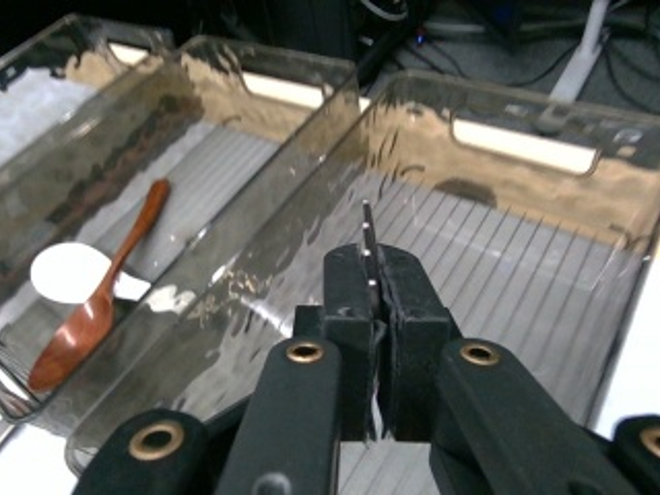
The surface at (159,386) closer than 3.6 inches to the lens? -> no
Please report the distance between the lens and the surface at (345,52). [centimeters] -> 139.1 centimeters
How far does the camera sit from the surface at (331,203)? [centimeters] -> 27.2 centimeters
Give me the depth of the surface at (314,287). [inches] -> 11.2 inches
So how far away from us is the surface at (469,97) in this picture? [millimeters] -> 266 millimeters
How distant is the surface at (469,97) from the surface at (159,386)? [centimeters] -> 23.1 centimeters
